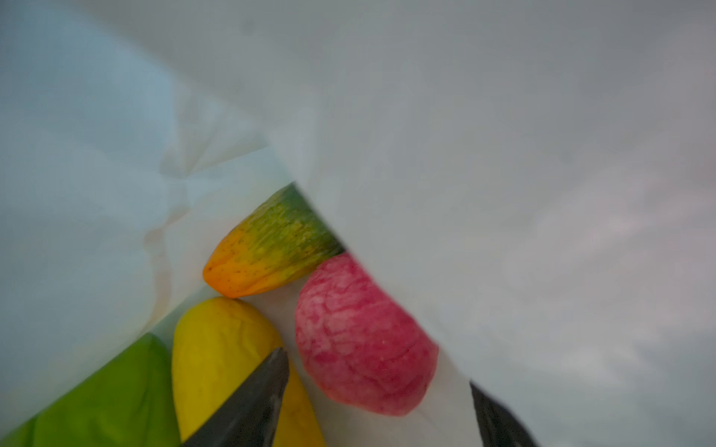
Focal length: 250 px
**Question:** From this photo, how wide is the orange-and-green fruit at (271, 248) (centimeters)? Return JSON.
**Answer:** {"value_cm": 4.5}

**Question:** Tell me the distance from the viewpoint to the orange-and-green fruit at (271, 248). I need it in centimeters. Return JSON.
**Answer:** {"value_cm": 13.6}

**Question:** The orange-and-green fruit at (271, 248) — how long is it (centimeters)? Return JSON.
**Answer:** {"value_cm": 6.8}

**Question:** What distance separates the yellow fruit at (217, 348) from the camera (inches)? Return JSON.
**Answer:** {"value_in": 4.8}

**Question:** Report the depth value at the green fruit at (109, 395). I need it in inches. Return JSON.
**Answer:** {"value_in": 4.5}

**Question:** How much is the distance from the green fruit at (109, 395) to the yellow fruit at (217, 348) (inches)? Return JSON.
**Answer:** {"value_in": 1.9}

